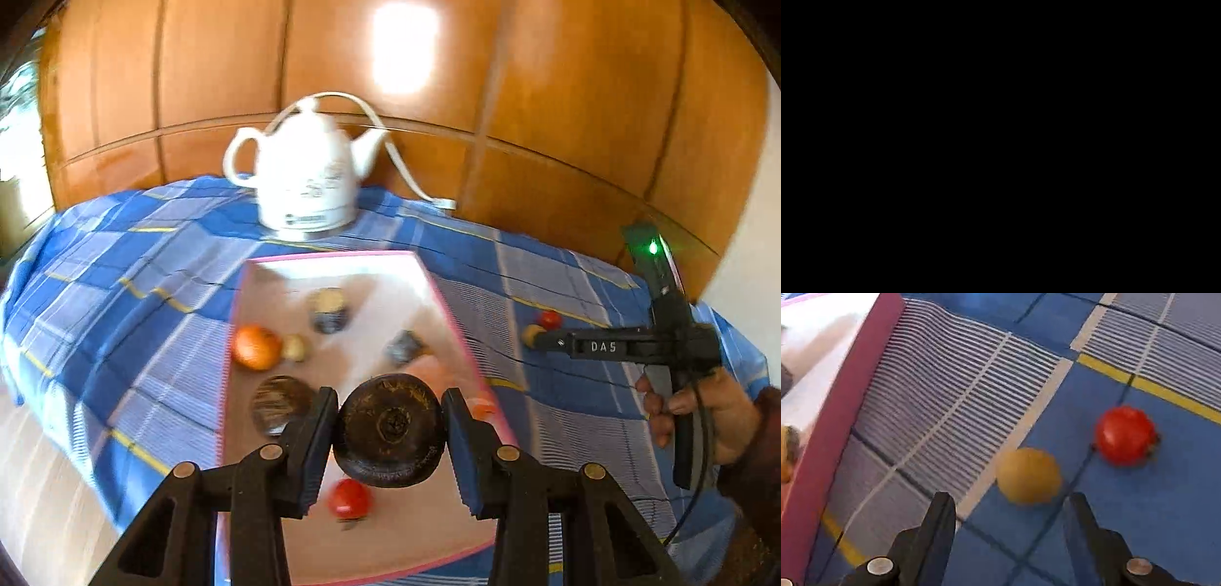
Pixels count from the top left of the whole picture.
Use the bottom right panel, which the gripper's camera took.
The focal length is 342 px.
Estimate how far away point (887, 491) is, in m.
0.159
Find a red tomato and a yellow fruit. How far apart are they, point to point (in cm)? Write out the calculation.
Red tomato: at (1124, 435), depth ≈ 14.2 cm
Yellow fruit: at (1028, 476), depth ≈ 14.1 cm
Gap in the image plane ≈ 4.5 cm
Depth gap = 14.2 - 14.1 = 0.1 cm
Total distance = √(gap in the image plane² + depth gap²) = √(4.5² + 0.1²) = 4.5 cm
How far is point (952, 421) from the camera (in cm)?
18.3
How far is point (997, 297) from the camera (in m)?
0.226
